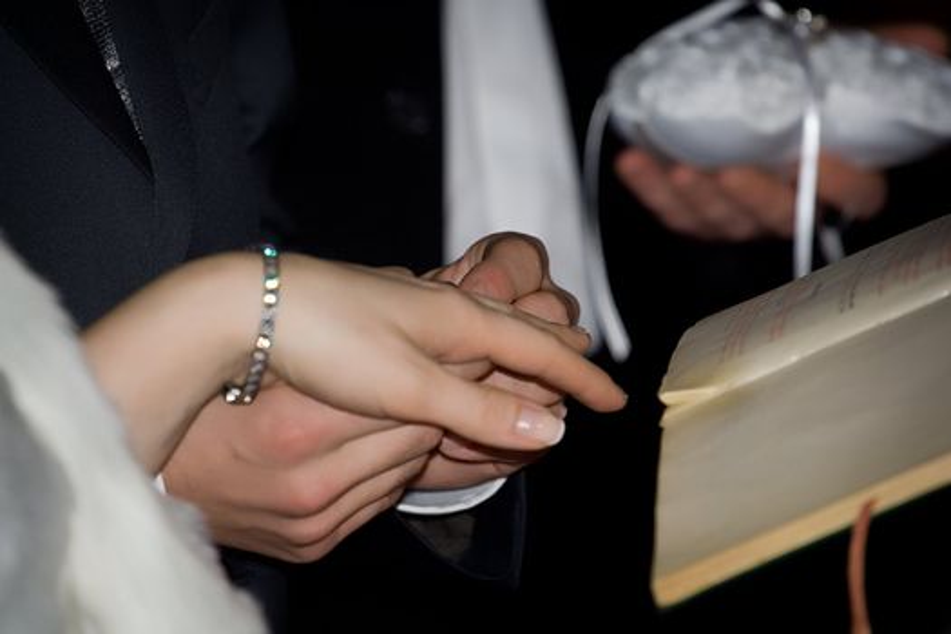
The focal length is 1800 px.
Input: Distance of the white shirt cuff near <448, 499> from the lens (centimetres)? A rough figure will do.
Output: Roughly 82 cm from the viewpoint.
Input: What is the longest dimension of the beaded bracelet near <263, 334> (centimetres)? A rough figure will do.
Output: 6 cm, roughly.
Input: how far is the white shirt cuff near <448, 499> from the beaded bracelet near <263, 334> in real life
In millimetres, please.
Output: Just about 213 mm.
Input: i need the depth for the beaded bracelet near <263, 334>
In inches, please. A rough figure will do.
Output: About 25 in.
